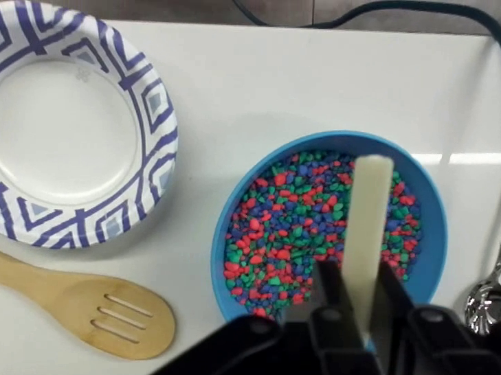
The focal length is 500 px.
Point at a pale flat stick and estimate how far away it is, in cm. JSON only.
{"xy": [370, 207], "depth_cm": 14.5}
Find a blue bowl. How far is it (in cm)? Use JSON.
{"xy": [437, 226], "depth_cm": 37.4}
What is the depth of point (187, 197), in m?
0.385
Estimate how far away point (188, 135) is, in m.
0.372
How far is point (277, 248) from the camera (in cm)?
38.2
